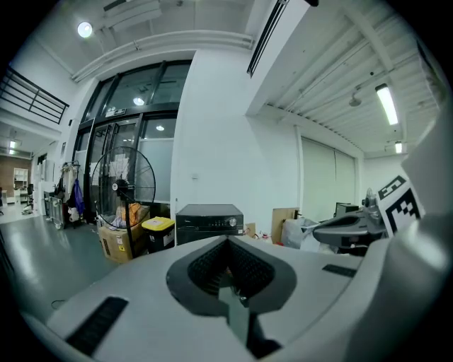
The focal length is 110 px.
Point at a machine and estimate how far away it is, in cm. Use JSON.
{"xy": [209, 218], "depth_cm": 86.5}
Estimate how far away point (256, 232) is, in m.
1.738
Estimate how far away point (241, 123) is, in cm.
171.1
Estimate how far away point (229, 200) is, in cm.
167.4
